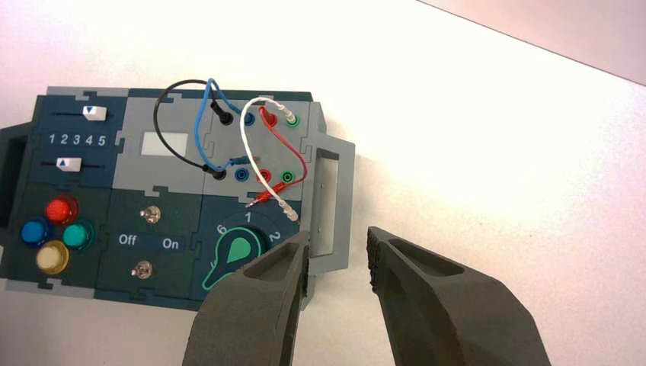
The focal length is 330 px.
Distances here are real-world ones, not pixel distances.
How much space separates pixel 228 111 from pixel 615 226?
0.428 m

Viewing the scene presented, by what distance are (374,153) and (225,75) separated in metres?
0.222

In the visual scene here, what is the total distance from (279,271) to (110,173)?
0.314m

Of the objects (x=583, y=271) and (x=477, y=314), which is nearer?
(x=477, y=314)

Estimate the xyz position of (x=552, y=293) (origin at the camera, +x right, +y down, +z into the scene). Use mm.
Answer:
(248, 120, 343)

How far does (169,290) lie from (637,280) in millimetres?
473

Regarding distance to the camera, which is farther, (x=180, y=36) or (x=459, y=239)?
(x=180, y=36)

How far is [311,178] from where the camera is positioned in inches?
11.99

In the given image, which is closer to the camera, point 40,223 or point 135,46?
point 40,223

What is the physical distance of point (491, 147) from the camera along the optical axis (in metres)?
0.374

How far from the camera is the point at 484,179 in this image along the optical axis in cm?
37.0

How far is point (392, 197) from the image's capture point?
379 mm

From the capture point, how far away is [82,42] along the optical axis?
464 millimetres

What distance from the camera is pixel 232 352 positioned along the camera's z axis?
68 millimetres

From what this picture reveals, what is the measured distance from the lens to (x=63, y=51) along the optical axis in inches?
18.31

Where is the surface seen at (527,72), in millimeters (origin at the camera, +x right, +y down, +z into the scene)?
(246, -130, 383)

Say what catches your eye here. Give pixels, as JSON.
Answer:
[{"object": "red wire", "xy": [298, 155]}]

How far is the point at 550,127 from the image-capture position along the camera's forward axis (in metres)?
0.371
